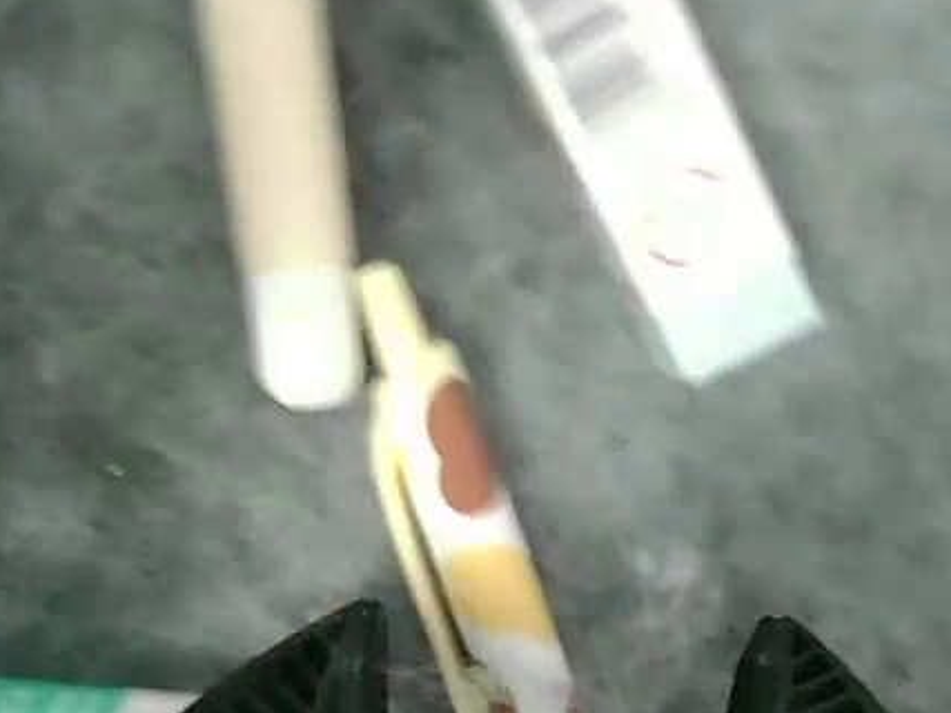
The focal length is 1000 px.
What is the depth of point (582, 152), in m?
0.106
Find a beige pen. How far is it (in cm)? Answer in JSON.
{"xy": [261, 5], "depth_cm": 10.9}
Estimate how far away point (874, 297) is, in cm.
12.6
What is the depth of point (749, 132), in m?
0.122
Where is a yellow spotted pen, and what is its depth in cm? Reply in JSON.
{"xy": [459, 540], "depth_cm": 11.7}
